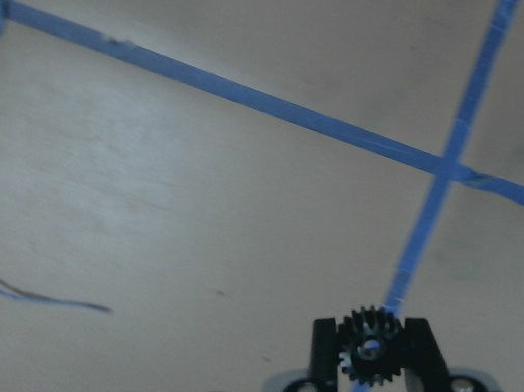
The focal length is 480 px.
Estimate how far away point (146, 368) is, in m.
0.28
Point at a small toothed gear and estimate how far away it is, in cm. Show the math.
Location: (370, 334)
Opposite edges: (368, 310), (373, 384)
Apparent size = √((373 − 368)² + (384 − 310)²) = 74 px
True size ≈ 2.1 cm
Depth = focal length × true size / apparent size = 480 × 2.1 / 74 = 13.6 cm
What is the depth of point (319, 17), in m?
0.25
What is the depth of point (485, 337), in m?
0.28
